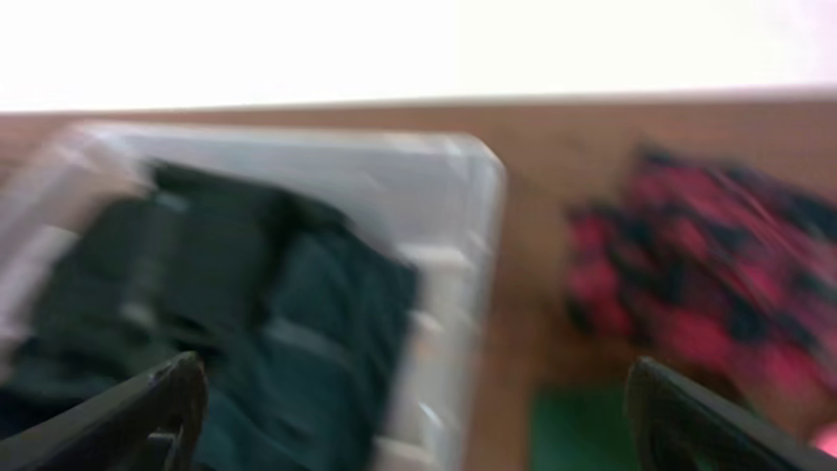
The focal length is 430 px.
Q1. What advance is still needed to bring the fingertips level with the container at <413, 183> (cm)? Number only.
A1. 25.1

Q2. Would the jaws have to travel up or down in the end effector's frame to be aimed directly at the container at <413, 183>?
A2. down

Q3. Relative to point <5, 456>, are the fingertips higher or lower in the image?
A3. higher

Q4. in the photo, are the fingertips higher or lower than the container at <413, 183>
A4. lower

